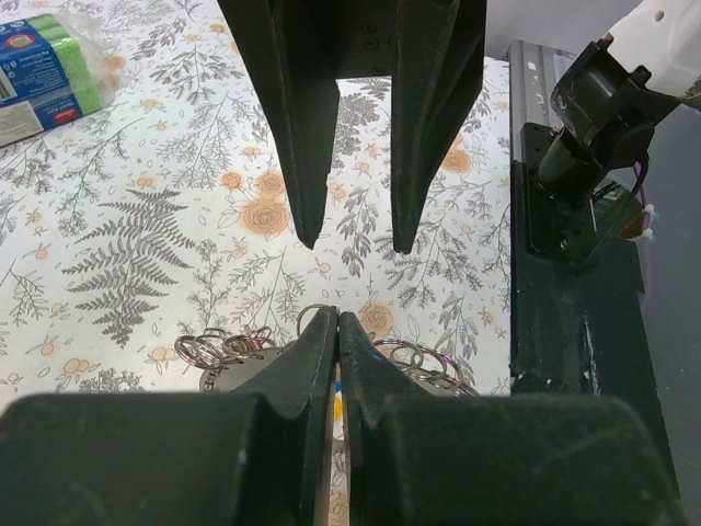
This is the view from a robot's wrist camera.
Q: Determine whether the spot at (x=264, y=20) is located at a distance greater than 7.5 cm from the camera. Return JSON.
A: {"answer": true}
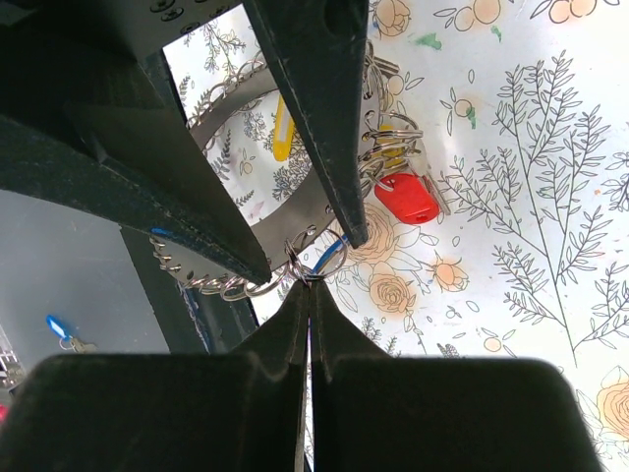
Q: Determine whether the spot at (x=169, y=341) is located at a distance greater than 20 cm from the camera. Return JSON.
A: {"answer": true}
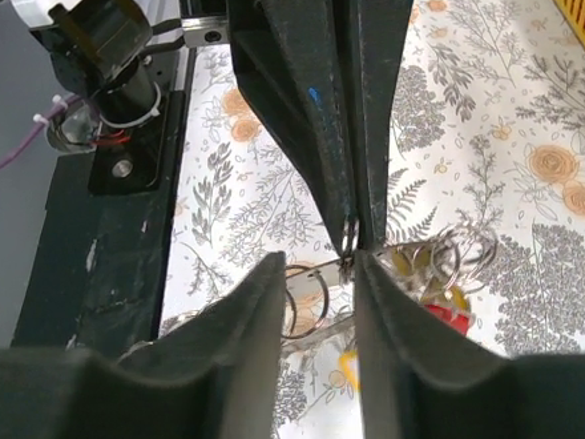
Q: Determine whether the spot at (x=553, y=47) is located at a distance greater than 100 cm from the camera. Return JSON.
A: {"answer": false}
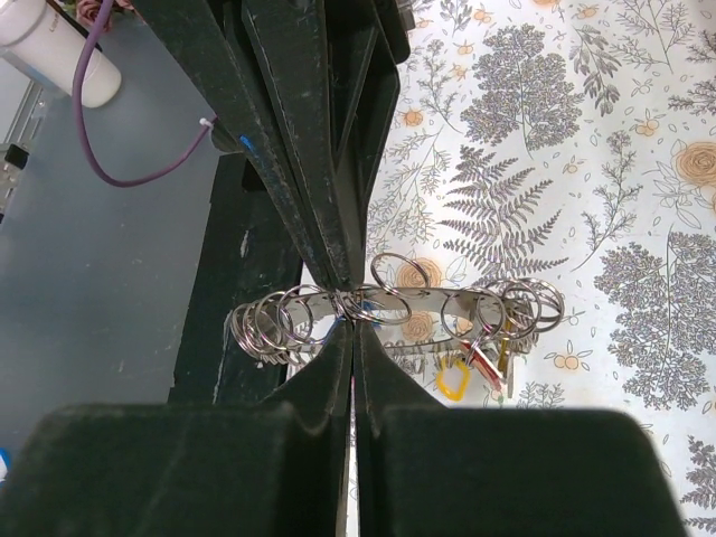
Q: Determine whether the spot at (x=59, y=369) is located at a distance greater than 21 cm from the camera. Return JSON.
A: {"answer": true}
